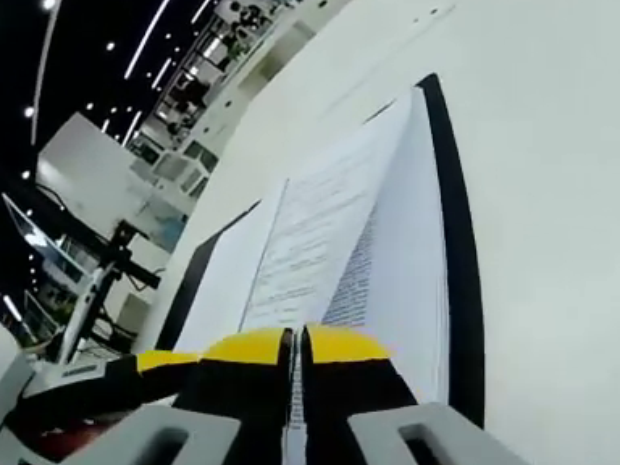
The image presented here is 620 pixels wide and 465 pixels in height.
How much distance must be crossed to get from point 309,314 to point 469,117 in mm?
171

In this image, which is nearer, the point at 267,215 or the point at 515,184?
the point at 515,184

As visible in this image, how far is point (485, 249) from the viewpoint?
0.153m

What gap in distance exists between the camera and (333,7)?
1.906 meters

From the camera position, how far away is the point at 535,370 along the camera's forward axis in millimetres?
103

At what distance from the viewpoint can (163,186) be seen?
3478 mm

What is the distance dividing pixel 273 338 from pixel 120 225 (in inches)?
188.52

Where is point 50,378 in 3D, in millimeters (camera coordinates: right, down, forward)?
(-160, 102, 157)

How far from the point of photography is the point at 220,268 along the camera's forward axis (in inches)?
16.91

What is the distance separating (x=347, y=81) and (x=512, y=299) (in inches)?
15.83

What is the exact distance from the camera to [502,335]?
0.123m

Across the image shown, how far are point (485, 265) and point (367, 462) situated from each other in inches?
4.85

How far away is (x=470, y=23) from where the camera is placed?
0.257m

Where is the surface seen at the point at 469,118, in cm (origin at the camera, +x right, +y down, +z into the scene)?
(11.0, -7.4, 20.6)

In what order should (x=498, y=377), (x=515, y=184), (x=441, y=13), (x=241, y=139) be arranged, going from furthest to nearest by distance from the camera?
(x=241, y=139) > (x=441, y=13) > (x=515, y=184) > (x=498, y=377)

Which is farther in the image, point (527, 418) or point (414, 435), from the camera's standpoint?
point (527, 418)

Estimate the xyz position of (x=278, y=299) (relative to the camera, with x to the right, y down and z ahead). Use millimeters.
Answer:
(-24, 53, 263)

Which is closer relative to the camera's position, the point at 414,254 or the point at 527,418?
the point at 527,418

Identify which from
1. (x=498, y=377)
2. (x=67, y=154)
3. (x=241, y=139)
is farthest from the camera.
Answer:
(x=67, y=154)

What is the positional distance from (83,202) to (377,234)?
486.5 cm

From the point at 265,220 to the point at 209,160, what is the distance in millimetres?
3129

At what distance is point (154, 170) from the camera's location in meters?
3.343

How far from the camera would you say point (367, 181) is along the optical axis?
0.256 meters
